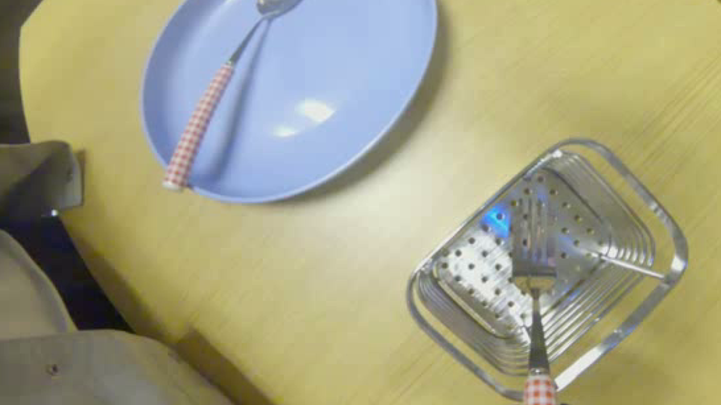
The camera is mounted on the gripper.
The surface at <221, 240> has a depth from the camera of 31.1 centimetres.
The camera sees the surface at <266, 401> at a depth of 30.0 centimetres.
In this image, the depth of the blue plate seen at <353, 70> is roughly 27.7 centimetres.
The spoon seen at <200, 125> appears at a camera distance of 27.3 centimetres.
